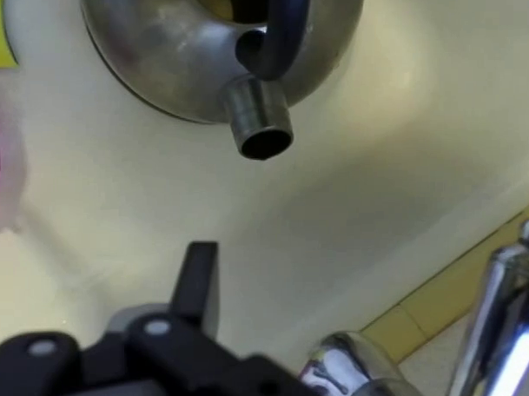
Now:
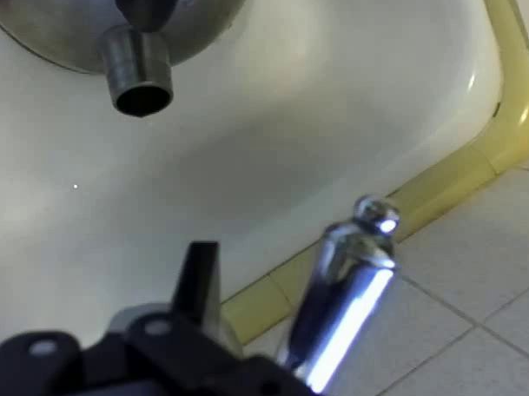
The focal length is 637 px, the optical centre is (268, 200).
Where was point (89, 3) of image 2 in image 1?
[210, 58]
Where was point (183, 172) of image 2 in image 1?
[299, 209]
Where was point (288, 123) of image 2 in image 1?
[399, 154]
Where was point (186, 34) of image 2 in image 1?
[299, 77]
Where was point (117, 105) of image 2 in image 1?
[242, 151]
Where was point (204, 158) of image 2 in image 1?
[318, 194]
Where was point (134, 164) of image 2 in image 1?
[252, 205]
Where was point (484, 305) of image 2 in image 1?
out of view
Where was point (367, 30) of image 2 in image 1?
[473, 55]
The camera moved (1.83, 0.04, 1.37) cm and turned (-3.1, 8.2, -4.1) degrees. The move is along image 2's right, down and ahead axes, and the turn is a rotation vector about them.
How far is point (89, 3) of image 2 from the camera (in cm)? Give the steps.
In image 1: (210, 58)
Lens distortion: small
Without the rotation = (210, 58) rotated by (3.1, -8.2, 4.1) degrees = (127, 10)
Disparity in x = 127 − 89 = 38 px
Pixels from centre = 127 − 268 = -141 px
Depth = (focal length × move right − pixels from centre × move ahead) ÷ disparity = (637 × 1.83 − (-141) × 1.37) ÷ 38 = (1165.71 − (-193.17)) ÷ 38 = 1358.88 ÷ 38 = 35.8 cm
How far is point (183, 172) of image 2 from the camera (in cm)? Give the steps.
In image 1: (299, 209)
Lens distortion: small
Without the rotation = (299, 209) rotated by (3.1, -8.2, 4.1) degrees = (208, 173)
Disparity in x = 208 − 183 = 25 px
Pixels from centre = 208 − 268 = -60 px
Depth = (focal length × move right − pixels from centre × move ahead) ÷ disparity = (637 × 1.83 − (-60) × 1.37) ÷ 25 = (1165.71 − (-82.2)) ÷ 25 = 1247.91 ÷ 25 = 49.9 cm
